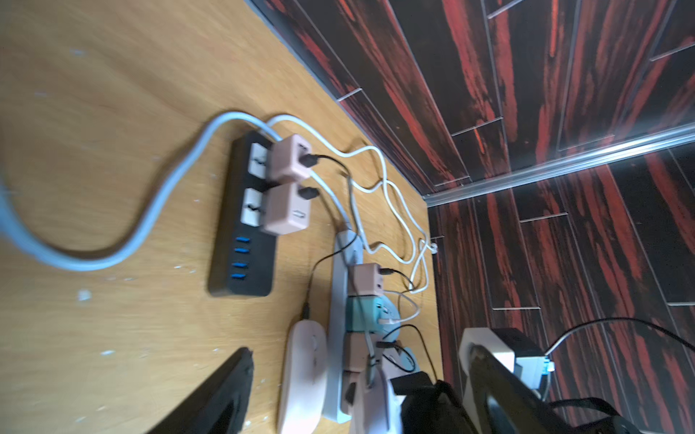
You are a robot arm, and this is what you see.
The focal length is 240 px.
lateral offset of the white power strip at pixel column 339, row 300 from the gripper fingers (inches)?
Compared with the fingertips, the white power strip at pixel column 339, row 300 sits off to the side by 0.9 inches left.

Question for the scene: gripper goes 16 inches ahead in its facing direction — is the white power strip at pixel column 339, row 300 still beyond it? Reply YES or NO.
NO

